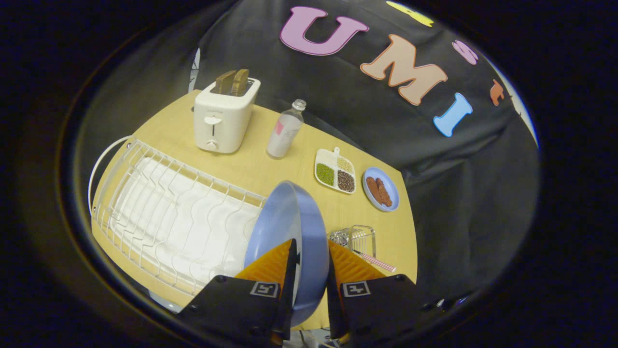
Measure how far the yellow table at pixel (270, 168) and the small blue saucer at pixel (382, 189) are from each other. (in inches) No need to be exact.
17 in.
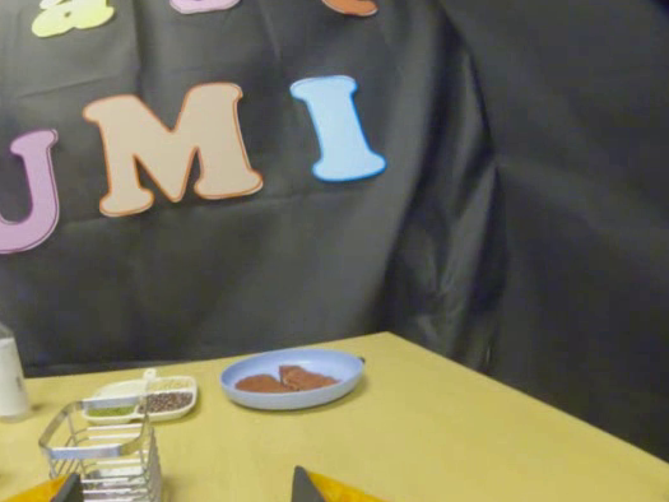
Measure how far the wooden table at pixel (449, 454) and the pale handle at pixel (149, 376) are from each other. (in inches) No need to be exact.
18 in.
